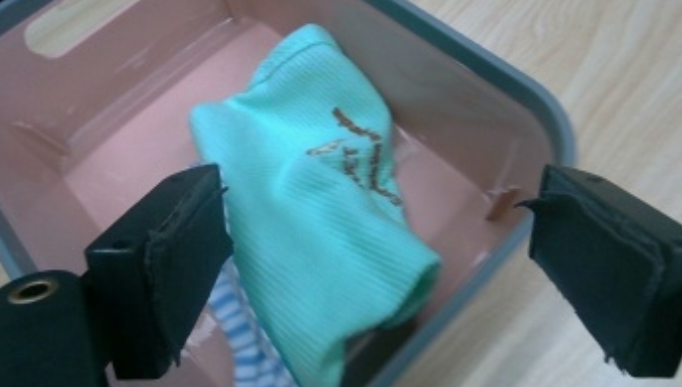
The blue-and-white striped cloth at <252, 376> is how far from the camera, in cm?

The camera is 20.5 centimeters from the blue-and-white striped cloth at <252, 376>.

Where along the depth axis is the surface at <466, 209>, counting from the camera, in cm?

The camera is 24.3 centimeters from the surface at <466, 209>.

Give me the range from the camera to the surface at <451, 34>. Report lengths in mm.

Approximately 187 millimeters.

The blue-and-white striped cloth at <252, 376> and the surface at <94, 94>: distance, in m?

I get 0.208 meters.

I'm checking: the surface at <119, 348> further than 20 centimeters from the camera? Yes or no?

no

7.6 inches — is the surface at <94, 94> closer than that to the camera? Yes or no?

no

